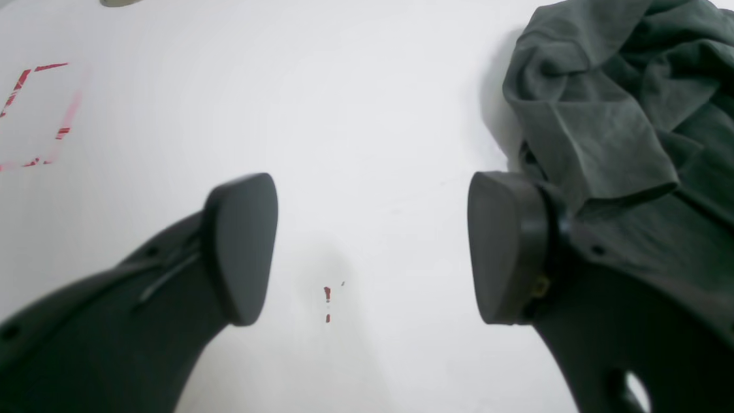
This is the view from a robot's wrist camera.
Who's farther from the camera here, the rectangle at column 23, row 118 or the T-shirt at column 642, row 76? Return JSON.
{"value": "rectangle"}
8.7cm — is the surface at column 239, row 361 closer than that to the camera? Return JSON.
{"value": false}
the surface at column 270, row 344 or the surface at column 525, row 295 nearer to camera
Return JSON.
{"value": "surface at column 525, row 295"}
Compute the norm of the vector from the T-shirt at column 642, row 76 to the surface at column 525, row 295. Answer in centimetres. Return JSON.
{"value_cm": 29.6}
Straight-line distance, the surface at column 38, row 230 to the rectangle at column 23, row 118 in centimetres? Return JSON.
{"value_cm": 16.4}
